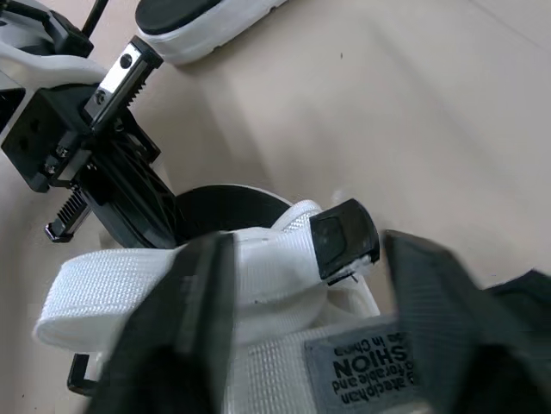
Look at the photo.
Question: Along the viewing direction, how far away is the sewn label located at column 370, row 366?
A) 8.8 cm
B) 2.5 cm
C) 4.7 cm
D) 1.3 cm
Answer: A

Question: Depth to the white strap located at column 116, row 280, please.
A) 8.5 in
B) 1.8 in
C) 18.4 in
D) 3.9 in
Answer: D

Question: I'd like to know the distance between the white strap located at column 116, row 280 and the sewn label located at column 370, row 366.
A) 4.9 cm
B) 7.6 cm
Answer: B

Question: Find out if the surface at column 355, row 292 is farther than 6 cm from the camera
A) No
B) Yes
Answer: B

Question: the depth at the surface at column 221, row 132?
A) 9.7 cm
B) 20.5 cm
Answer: B

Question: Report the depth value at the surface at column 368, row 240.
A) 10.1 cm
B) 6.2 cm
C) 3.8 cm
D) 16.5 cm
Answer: A

